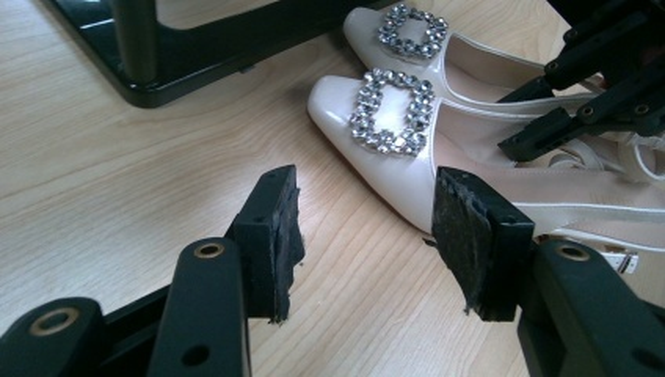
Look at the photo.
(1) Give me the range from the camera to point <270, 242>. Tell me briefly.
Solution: It's roughly 7.5 cm from the lens.
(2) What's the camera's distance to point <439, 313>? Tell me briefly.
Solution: 19.4 cm or so.
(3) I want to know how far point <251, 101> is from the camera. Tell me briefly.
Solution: Around 20.2 cm.
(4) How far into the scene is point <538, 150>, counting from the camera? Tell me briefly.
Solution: 20.8 cm, roughly.
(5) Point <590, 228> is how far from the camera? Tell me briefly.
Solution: That's 19.5 cm.
